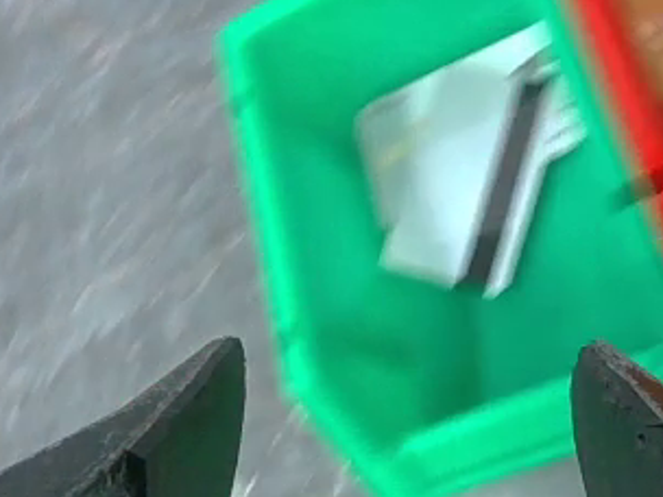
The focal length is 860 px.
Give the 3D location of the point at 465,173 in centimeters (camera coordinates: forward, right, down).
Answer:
(33.3, 5.3, -2.9)

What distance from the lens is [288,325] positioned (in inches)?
10.76

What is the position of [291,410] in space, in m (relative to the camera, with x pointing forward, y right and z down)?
(0.358, -0.016, 0.068)

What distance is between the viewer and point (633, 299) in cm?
29.5

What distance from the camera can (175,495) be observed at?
11.0 centimetres

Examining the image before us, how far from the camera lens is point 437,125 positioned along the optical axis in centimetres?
34.5

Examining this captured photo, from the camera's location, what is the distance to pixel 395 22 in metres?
0.322

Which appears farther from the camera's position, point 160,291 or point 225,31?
point 160,291

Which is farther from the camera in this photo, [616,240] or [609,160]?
[616,240]

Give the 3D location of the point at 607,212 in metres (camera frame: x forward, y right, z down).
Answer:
(0.307, 0.102, -0.013)

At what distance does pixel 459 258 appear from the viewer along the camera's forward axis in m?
0.325

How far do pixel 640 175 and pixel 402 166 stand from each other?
0.443 ft

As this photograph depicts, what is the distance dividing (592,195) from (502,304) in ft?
0.173

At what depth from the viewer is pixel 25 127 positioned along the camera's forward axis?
19.43 inches

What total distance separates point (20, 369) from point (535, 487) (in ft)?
0.896

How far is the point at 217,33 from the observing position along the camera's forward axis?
437mm

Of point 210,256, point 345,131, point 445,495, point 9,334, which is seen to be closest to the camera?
point 445,495

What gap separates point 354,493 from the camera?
33.3cm

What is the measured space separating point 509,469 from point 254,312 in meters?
0.147

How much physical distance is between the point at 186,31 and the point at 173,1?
0.076 ft

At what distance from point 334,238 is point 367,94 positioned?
0.252 feet

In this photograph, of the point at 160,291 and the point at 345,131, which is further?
the point at 160,291

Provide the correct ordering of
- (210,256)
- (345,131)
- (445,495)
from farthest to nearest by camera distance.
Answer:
1. (210,256)
2. (345,131)
3. (445,495)
